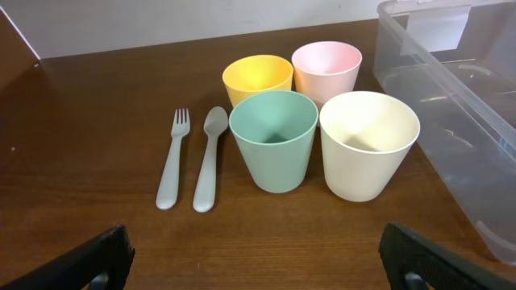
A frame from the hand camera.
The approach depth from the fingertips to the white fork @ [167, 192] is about 0.163 metres.
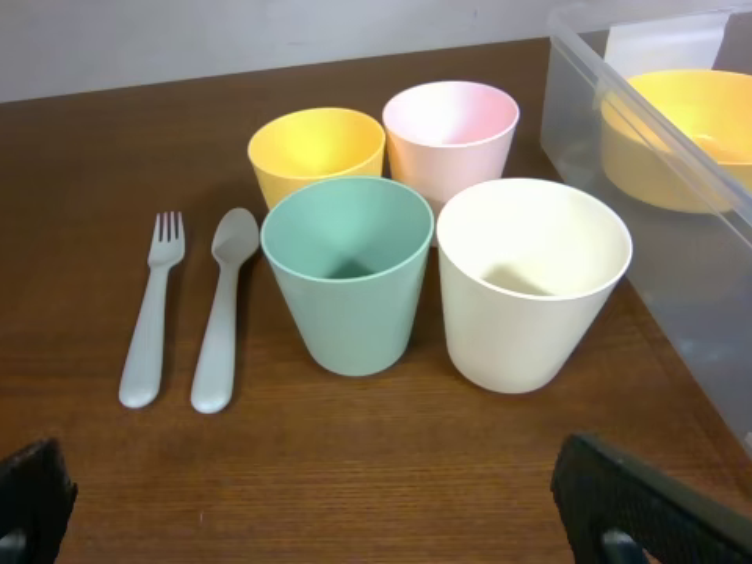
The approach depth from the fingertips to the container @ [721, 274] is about 0.122 metres.
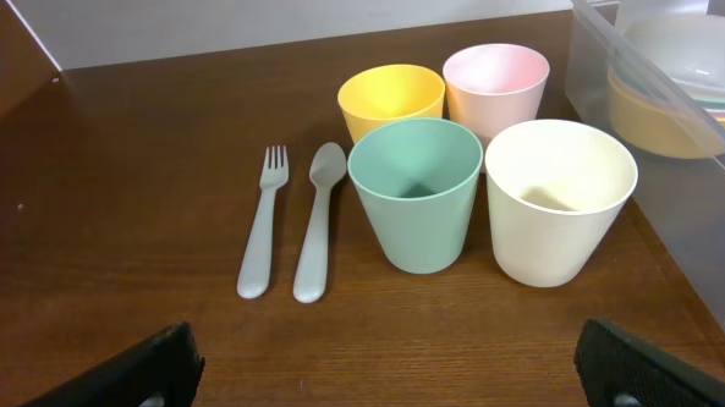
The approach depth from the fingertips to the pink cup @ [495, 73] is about 0.266 metres.
